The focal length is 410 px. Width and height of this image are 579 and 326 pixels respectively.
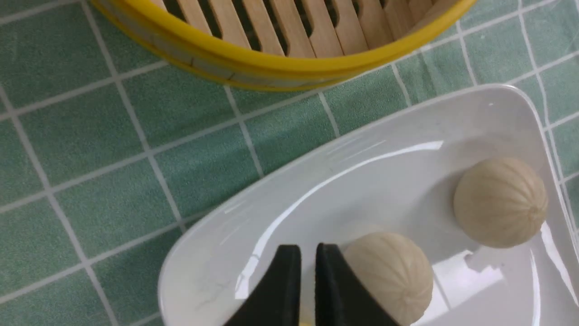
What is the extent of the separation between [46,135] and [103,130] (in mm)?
25

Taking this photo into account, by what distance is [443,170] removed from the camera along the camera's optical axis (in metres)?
0.244

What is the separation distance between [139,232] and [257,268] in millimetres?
62

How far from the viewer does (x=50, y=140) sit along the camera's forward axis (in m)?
0.194

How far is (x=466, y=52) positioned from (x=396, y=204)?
0.373 feet

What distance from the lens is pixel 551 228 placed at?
0.864 ft

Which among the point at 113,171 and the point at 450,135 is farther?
the point at 450,135

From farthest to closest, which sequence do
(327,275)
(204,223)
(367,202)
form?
1. (367,202)
2. (204,223)
3. (327,275)

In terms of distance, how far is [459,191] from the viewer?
237 mm

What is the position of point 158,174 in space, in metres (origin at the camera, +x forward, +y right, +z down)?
(0.207, -0.067, 0.003)

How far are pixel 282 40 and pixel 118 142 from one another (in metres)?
0.094

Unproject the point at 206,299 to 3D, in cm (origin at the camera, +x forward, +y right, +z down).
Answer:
(20.5, -4.2, 6.6)

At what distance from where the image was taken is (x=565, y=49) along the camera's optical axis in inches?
11.62

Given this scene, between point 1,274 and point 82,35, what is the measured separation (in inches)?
4.66

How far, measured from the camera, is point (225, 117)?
0.699 ft

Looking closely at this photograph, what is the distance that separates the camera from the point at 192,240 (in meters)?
0.193

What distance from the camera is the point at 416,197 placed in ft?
0.788

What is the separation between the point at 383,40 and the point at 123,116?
134 mm

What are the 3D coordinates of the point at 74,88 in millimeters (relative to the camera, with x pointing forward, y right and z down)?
(195, -103, -38)

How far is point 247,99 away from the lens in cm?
21.5

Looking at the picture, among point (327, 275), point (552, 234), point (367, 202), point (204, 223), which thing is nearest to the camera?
point (327, 275)

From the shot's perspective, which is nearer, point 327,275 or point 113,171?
point 327,275

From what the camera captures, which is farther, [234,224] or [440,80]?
[440,80]
